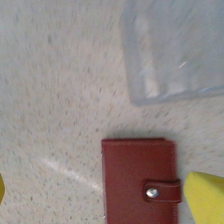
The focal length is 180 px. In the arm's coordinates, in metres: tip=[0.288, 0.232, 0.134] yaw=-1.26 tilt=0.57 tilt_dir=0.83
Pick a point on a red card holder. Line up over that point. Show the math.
Red card holder: at (139, 182)
Where the gripper would land: (123, 148)
Error right in the picture ≈ 0.016 m
Error up in the picture ≈ -0.036 m
Picture right, in the arm's axes = (cos(yaw), sin(yaw)) = (cos(-1.26), sin(-1.26)) = (0.306, -0.952)
Picture up, in the arm's axes = (-sin(yaw), cos(yaw)) = (0.952, 0.306)
Move = error right × picture right + error up × picture up = 0.016 × (0.306, -0.952) + (-0.036) × (0.952, 0.306) = (-0.029, -0.026) m
New position = tip + move = (0.288, 0.232) + (-0.029, -0.026) = (0.259, 0.206) m
Length of the move = √((-0.029)² + (-0.026)²) = 0.039 m
Lined up already (within 0.02 m)? 0.039 ≥ 0.02, so no
